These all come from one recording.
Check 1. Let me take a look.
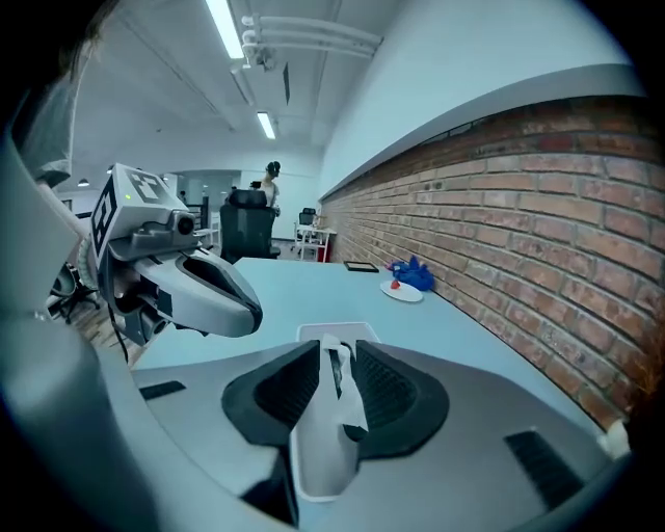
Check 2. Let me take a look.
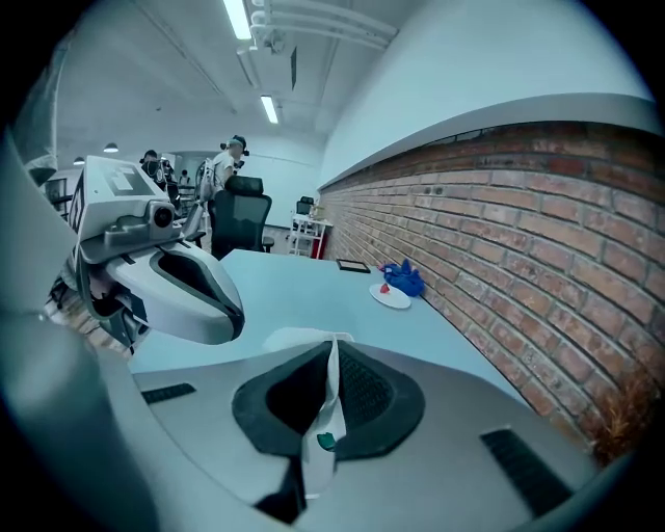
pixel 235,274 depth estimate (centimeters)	46.0
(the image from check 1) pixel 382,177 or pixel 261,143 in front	pixel 382,177
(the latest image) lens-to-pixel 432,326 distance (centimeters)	42.4
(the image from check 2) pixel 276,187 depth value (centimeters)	419.4
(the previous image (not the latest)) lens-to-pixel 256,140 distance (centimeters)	363.9
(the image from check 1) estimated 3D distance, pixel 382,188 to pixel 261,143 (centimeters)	474.1
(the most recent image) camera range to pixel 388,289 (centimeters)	55.8
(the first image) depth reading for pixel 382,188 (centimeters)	106.3
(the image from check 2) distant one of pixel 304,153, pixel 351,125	pixel 304,153
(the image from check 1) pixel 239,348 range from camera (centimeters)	22.7
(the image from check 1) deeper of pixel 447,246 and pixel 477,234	pixel 447,246
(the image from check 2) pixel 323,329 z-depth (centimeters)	34.0
